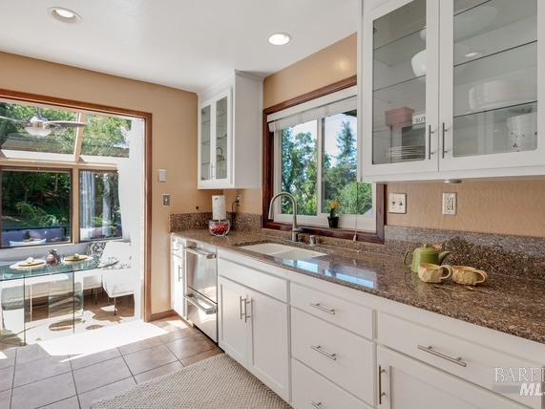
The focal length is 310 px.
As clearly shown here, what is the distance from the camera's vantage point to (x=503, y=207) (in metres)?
1.47

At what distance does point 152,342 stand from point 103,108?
2155mm

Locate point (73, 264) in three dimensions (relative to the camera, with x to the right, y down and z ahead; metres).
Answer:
(-2.10, 0.63, 3.21)

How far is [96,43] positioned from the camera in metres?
2.23

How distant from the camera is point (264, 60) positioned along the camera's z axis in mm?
2542

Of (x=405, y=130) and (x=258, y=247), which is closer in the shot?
(x=405, y=130)

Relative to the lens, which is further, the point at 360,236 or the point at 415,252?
the point at 360,236

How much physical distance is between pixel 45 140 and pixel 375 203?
14.4 ft

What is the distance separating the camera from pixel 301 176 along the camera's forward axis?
8.96 feet

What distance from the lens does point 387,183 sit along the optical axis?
6.40 feet

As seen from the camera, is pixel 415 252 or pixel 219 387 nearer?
pixel 415 252

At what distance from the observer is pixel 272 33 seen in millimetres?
2124

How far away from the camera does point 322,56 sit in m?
2.35

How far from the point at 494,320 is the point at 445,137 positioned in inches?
30.0

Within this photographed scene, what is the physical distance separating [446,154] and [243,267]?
1358 millimetres

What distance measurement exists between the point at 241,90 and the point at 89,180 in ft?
10.2

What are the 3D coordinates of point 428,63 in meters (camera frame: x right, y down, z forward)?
(0.71, -0.64, 1.41)

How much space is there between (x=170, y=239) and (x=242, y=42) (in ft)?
6.59

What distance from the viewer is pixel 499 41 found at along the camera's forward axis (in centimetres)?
125

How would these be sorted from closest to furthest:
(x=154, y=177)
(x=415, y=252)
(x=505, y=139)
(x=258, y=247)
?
(x=505, y=139), (x=415, y=252), (x=258, y=247), (x=154, y=177)

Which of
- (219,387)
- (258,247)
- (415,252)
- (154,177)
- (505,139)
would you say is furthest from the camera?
(154,177)

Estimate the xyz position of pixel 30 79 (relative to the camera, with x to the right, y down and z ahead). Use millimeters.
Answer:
(-1975, -1014, 2464)

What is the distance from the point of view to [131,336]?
276 cm
